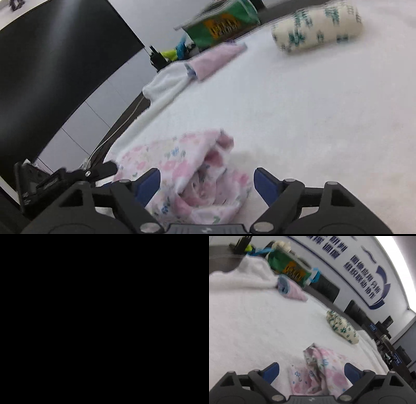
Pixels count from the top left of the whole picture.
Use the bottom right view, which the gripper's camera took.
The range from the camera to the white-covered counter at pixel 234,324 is 16.3 cm.
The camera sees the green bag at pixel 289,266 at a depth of 60.2 cm.
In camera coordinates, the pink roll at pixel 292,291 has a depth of 41.1 cm.
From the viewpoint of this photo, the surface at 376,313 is 335.7 cm away.
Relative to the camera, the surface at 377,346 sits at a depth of 94.5 cm.
